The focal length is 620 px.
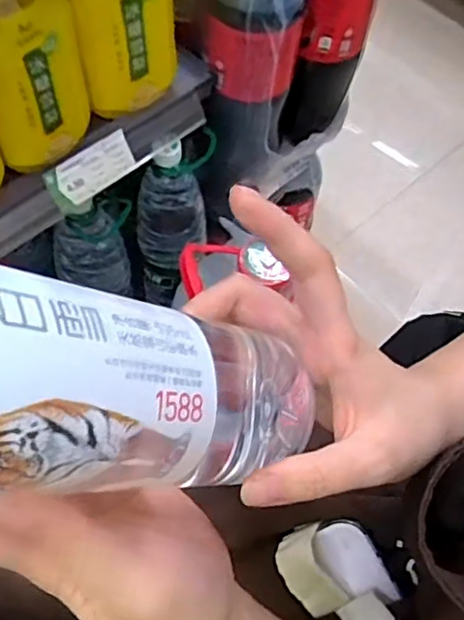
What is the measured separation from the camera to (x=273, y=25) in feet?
2.166

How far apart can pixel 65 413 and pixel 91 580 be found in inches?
2.46

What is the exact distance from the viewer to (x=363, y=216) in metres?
1.292

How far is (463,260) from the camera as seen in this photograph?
127.0cm

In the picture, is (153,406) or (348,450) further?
(348,450)

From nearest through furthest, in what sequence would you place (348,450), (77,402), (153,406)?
(77,402) < (153,406) < (348,450)

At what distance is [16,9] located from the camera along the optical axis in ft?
1.740

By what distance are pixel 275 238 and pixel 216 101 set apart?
0.538 m

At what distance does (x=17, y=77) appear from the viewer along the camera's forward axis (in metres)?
0.536

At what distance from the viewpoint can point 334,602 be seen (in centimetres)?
34.1

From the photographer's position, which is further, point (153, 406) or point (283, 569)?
point (283, 569)

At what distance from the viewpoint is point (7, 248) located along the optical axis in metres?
0.604

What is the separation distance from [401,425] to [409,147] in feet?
4.290

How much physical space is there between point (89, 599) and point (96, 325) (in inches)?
3.33

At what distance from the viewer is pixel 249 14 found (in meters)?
0.655

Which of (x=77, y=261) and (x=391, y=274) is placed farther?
(x=391, y=274)

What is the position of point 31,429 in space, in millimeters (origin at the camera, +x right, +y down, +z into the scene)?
(-47, 28, 140)

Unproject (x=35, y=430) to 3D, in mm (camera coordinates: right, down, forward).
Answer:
(-46, 28, 141)

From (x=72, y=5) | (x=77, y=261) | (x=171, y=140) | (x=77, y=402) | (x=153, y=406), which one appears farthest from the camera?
(x=77, y=261)

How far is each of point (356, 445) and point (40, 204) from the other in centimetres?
47.1

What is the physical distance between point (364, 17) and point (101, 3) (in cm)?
29.8

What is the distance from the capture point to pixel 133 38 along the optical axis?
596 millimetres

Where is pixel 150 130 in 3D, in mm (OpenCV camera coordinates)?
(-86, -178, 686)
